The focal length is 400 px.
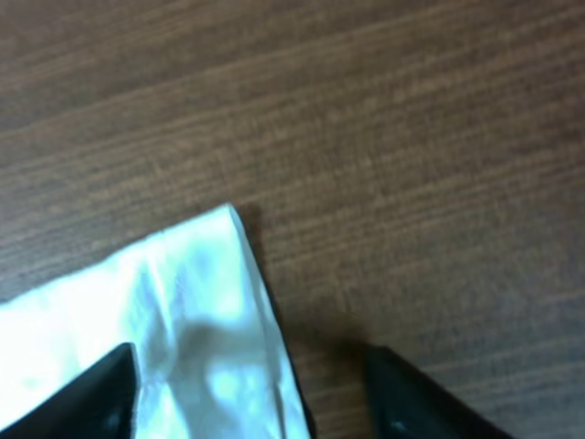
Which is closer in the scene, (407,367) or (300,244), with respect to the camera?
(407,367)

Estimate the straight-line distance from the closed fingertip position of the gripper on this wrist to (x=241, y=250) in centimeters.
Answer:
3.1

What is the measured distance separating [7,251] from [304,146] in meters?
0.099

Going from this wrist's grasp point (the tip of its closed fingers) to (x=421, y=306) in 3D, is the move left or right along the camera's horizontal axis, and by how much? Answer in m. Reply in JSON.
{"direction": "right", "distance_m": 0.041}

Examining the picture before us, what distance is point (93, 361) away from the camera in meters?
0.110

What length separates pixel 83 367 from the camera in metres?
0.110

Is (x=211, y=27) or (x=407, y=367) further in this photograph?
(x=211, y=27)

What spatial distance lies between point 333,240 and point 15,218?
0.101 metres

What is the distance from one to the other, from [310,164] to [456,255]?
0.149 feet

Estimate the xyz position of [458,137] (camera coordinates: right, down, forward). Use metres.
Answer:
(0.044, -0.022, 0.110)

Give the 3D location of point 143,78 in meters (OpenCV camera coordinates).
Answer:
(-0.048, -0.045, 0.122)

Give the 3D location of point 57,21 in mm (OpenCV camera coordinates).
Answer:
(-81, -69, 129)

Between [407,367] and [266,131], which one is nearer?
[407,367]

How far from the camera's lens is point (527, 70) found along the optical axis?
111 mm

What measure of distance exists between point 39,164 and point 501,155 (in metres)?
0.137

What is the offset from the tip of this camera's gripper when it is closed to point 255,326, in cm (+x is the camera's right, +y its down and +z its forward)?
(-0.2, -0.6, 1.3)

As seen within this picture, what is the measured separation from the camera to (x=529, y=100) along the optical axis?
0.360 ft

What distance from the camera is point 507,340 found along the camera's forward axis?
10.1 centimetres

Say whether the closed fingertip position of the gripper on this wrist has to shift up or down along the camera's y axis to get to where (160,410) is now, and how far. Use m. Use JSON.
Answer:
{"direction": "down", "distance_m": 0.018}

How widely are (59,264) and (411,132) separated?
11.1cm

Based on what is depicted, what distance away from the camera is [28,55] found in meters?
0.128

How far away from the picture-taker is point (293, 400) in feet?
0.339

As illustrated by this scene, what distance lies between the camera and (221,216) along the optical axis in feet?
0.369

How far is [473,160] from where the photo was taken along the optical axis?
109mm

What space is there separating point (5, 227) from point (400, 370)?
0.123 m
